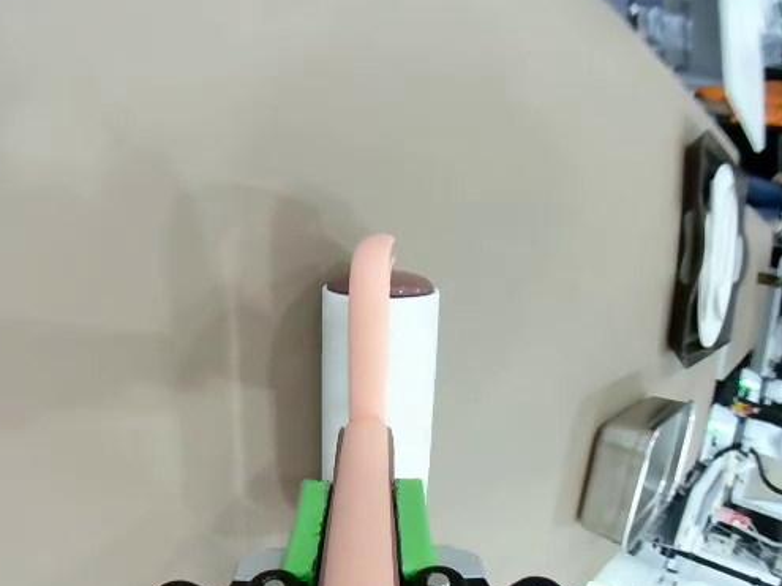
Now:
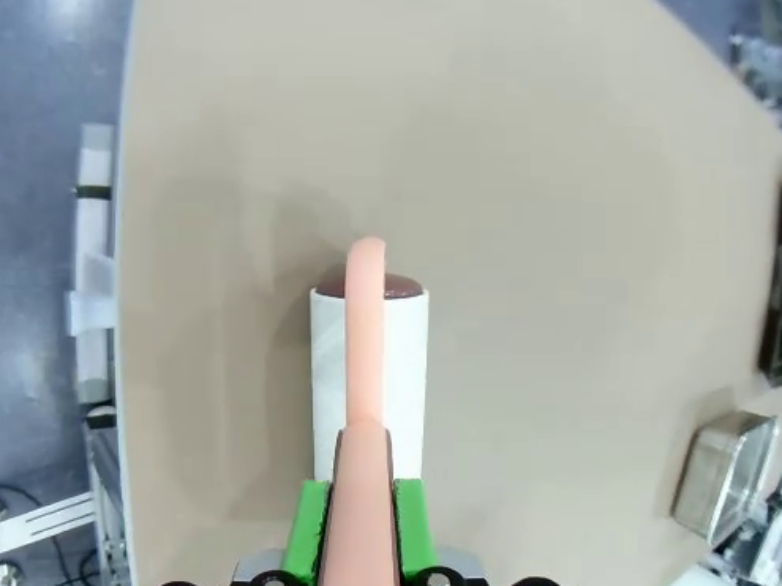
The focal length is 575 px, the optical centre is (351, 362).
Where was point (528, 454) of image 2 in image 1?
hidden
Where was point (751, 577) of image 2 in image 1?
[675, 545]
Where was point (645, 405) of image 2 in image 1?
[534, 410]
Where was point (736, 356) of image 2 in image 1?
[642, 338]
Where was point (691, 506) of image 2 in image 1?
[599, 510]
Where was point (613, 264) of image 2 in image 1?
[479, 250]
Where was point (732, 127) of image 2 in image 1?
[627, 82]
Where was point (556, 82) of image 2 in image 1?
[387, 25]
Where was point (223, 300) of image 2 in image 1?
out of view
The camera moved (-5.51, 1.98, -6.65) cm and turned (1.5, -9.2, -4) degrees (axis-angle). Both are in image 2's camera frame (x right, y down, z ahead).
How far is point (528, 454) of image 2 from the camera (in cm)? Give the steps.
Match in image 1: hidden, so can't triangulate
Depth by eye ≈ 34.6 cm
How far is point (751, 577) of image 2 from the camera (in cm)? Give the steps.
Match in image 1: (675, 545)
Lens distortion: too large to triangulate
Depth by eye ≈ 164.9 cm
